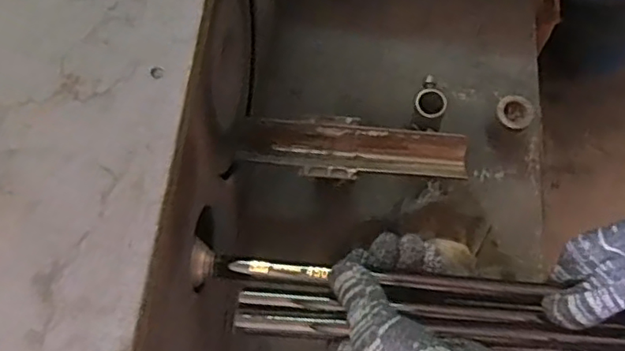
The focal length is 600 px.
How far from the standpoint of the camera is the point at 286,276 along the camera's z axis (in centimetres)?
38.9

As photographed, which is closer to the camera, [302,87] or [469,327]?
[469,327]

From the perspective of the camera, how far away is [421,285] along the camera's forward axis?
385mm

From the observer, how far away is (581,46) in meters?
1.374

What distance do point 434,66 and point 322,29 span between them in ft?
0.387

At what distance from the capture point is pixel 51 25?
0.335 m

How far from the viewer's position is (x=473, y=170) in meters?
0.535

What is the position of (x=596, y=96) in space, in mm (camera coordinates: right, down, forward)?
(678, -188, 1380)

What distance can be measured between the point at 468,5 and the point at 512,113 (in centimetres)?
14.0

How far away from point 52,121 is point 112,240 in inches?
2.87

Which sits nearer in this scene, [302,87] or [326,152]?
[326,152]

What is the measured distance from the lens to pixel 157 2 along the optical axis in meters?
0.339

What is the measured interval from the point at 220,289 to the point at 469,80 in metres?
0.306

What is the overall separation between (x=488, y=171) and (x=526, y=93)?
3.57 inches

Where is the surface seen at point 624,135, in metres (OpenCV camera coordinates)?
(0.740, -0.095, 1.369)

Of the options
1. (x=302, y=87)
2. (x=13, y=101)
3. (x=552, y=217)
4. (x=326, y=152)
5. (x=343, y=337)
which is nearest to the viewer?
(x=13, y=101)

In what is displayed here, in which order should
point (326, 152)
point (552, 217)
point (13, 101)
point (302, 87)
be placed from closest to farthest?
point (13, 101)
point (326, 152)
point (302, 87)
point (552, 217)

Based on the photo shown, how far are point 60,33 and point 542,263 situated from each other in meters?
0.394

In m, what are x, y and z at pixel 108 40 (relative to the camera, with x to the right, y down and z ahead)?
(-0.111, -0.074, 0.333)

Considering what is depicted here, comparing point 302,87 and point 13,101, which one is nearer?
point 13,101

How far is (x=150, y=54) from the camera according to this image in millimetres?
328

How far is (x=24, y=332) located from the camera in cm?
28.2

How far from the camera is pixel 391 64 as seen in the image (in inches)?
22.32
